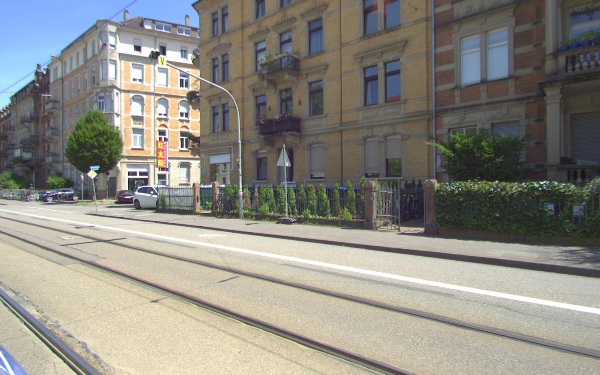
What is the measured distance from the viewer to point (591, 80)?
37.1 feet

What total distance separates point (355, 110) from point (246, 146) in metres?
8.62

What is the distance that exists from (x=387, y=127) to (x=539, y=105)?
6.05m

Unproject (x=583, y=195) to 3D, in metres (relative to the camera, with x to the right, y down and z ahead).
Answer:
(6.46, 0.16, 8.45)

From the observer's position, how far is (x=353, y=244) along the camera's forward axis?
9.95 m

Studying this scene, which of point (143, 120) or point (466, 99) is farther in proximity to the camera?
point (143, 120)

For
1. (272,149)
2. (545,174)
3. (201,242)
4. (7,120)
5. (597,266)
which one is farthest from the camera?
(7,120)

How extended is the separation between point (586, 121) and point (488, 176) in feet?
16.3

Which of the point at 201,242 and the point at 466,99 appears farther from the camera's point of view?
the point at 466,99

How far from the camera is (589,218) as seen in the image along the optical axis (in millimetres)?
8689

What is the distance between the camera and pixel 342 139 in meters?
19.4

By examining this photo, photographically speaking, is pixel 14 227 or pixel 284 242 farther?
pixel 14 227

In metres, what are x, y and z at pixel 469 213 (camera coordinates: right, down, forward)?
(4.58, 0.68, 9.91)

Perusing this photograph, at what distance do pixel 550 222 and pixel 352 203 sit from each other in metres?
5.79

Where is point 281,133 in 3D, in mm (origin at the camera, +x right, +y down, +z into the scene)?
(-1158, -3132, 21195)

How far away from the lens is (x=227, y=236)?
41.0 feet

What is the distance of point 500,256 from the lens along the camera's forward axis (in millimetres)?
7976

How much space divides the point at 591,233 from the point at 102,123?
3804cm

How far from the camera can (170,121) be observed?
4327cm

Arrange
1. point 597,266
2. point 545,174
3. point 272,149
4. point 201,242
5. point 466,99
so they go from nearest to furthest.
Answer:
point 597,266, point 201,242, point 545,174, point 466,99, point 272,149

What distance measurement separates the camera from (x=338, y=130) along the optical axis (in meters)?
19.7

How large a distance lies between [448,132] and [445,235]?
24.1 ft

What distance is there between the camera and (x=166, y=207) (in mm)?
20087
